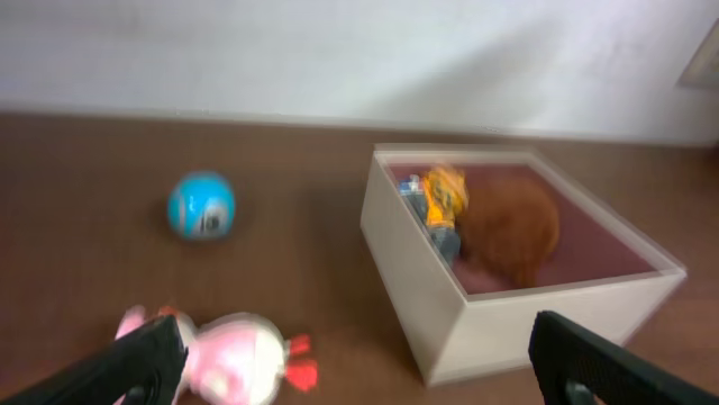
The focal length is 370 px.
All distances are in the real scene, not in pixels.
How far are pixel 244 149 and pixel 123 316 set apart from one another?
0.944 feet

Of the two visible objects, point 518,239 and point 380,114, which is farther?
point 380,114

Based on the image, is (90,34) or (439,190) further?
(90,34)

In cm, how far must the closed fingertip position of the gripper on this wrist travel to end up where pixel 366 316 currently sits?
22.2

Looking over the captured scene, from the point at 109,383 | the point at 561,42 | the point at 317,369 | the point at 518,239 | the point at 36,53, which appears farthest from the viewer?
the point at 561,42

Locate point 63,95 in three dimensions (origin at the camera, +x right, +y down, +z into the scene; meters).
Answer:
(-0.419, -0.153, 0.508)

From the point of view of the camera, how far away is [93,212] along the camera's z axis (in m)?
0.361

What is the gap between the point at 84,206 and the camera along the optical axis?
1.198 ft

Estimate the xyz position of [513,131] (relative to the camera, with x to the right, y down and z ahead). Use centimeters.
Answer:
(30.2, -14.3, 71.7)

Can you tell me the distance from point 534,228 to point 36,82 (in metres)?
0.651

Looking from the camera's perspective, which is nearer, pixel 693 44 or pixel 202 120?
pixel 202 120

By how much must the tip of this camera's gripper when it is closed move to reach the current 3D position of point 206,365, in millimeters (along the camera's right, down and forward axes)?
(-86, 57, 109)

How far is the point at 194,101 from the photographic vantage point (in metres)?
0.553

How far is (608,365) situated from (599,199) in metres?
0.580

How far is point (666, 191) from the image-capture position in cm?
61.3

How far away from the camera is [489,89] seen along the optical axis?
652 millimetres

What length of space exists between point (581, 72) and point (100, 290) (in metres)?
0.793

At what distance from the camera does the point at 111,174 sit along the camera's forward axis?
0.416 meters

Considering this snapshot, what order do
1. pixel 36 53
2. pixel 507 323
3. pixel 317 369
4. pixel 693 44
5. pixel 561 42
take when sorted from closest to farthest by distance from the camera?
pixel 507 323
pixel 317 369
pixel 36 53
pixel 561 42
pixel 693 44

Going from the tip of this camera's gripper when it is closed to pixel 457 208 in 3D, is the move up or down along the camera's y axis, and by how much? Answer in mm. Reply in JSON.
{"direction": "up", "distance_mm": 29}

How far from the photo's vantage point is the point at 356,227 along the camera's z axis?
1.331ft

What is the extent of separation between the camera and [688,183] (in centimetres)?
65.6

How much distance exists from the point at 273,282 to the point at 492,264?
8.31 inches

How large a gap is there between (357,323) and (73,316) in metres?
0.213

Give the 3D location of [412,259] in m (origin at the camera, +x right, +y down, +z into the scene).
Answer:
(0.040, 0.043, 0.280)

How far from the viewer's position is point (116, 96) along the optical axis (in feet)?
1.719

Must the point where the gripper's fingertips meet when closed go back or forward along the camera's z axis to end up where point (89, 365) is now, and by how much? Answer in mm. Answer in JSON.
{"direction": "back", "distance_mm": 29}
